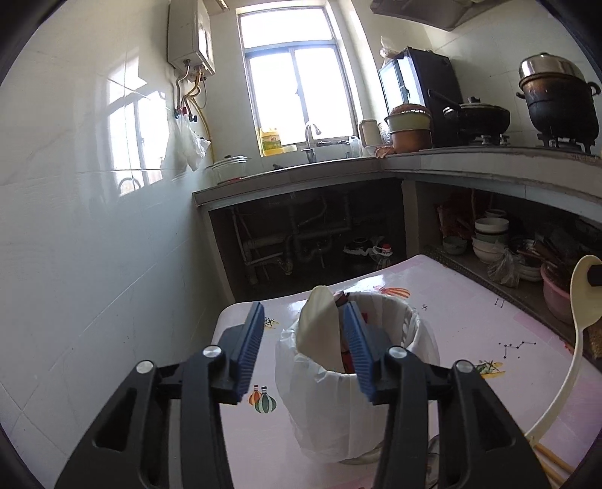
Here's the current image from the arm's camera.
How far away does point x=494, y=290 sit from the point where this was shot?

Approximately 539mm.

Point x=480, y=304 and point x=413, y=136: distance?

That's roughly 789mm.

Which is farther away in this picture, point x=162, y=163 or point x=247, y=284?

Point x=247, y=284 is deeper.

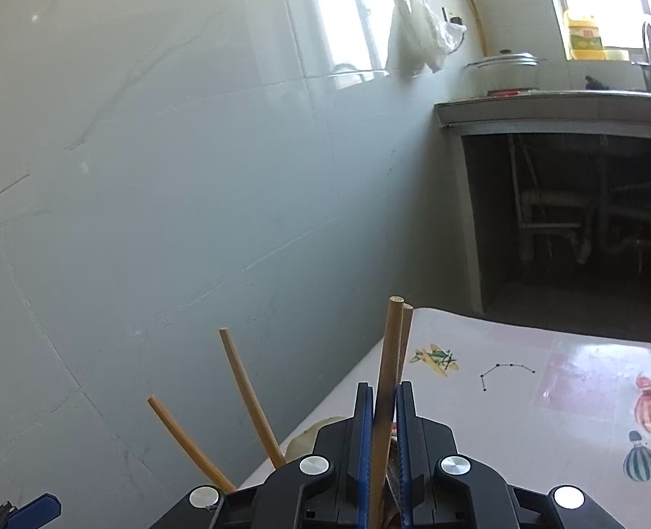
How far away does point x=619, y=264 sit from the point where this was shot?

Approximately 1027mm.

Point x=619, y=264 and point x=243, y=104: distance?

That's roughly 1335mm.

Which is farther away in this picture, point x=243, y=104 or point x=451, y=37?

Point x=451, y=37 is deeper.

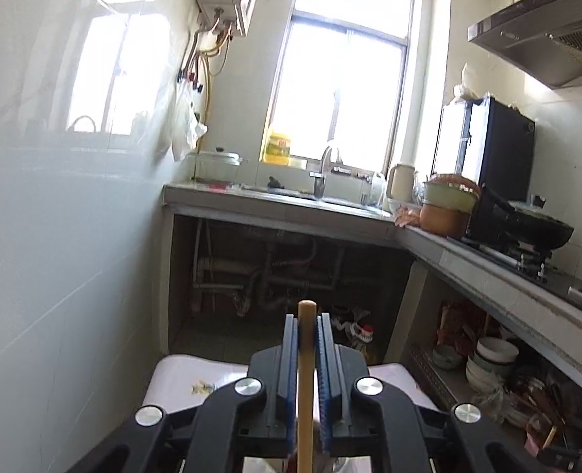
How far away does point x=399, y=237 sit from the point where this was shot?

Approximately 1202mm.

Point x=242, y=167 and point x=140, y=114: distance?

That's roughly 910mm.

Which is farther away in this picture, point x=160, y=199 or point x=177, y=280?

Point x=177, y=280 is deeper.

